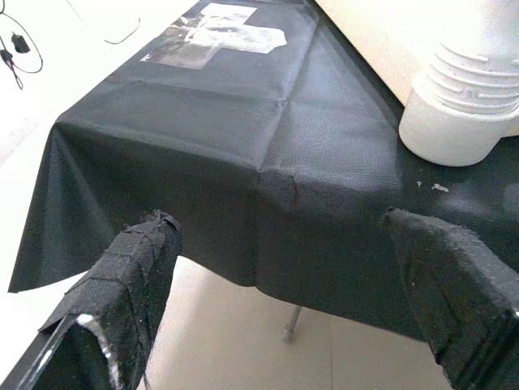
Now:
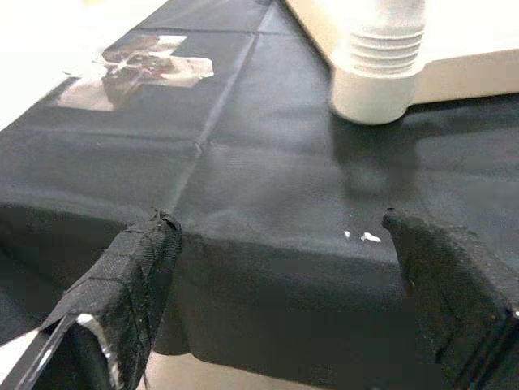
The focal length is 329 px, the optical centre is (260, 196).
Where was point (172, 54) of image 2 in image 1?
[245, 22]
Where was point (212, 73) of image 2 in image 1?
[284, 42]
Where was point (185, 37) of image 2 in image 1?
[255, 9]
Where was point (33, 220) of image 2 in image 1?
[138, 154]
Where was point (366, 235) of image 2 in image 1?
[437, 188]
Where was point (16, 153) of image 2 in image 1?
[119, 98]
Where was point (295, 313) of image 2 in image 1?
[366, 251]
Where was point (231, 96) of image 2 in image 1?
[305, 64]
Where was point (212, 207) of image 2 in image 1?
[297, 154]
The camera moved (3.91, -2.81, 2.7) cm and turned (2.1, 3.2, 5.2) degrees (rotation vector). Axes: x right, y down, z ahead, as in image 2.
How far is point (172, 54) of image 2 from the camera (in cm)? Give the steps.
Match in image 1: (245, 22)
Lens distortion: small
Without the rotation = (245, 22) rotated by (-2.1, -3.2, -5.2) degrees = (212, 39)
Disparity in x = 212 − 172 = 40 px
Pixels from centre = 212 − 260 = -48 px
Depth = (focal length × move right − pixels from centre × move ahead) ÷ disparity = (329 × 3.91 − (-48) × 2.7) ÷ 40 = (1286.39 − (-129.6)) ÷ 40 = 1415.99 ÷ 40 = 35.4 cm
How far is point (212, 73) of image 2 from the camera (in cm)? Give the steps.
Match in image 1: (284, 42)
Lens distortion: small
Without the rotation = (284, 42) rotated by (-2.1, -3.2, -5.2) degrees = (252, 56)
Disparity in x = 252 − 212 = 40 px
Pixels from centre = 252 − 260 = -8 px
Depth = (focal length × move right − pixels from centre × move ahead) ÷ disparity = (329 × 3.91 − (-8) × 2.7) ÷ 40 = (1286.39 − (-21.6)) ÷ 40 = 1307.99 ÷ 40 = 32.7 cm
